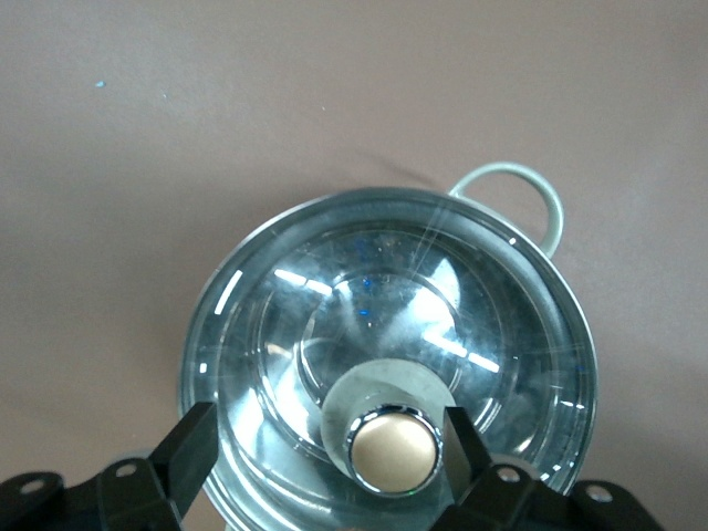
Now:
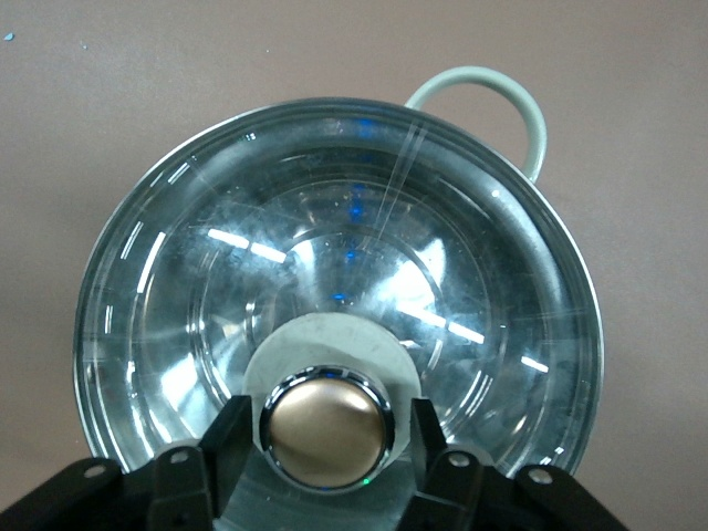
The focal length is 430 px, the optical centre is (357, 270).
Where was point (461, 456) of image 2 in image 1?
on the gripper
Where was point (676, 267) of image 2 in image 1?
[663, 315]
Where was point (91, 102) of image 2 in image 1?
[166, 143]
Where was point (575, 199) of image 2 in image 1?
[580, 252]
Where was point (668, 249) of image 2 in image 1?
[658, 300]
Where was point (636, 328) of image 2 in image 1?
[625, 365]
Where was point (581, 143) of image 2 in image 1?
[588, 204]
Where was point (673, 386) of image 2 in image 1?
[653, 417]
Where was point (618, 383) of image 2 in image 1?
[606, 411]
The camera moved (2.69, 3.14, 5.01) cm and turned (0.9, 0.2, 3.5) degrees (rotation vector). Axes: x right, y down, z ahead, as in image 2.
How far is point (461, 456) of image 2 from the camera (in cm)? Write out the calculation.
Match in image 1: it moves with the camera, so can't triangulate
Depth ≈ 11.5 cm
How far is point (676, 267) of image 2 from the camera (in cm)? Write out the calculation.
Match in image 1: (663, 315)
Lens distortion: small
Without the rotation = (663, 315) rotated by (-0.9, -0.2, -3.5) degrees = (664, 303)
Shift in y = 303 - 267 = 36 px
Pixels from centre = 303 - 270 = 33 px
Depth = (focal length · move down - pixels from centre · move ahead) / shift = (430 · 3.14 - 33 · 5.01) / 36 = (1350.2 - 165.33) / 36 = 1184.87 / 36 = 32.9 cm
